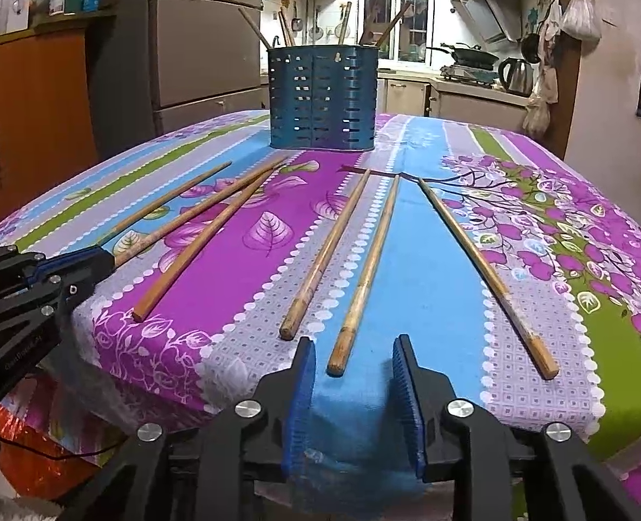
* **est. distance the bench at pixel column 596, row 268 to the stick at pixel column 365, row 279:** 17.1 centimetres.
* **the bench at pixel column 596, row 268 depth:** 17.6 centimetres.
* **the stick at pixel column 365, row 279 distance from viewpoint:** 17.3 centimetres.
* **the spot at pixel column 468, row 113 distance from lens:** 137.7 centimetres.
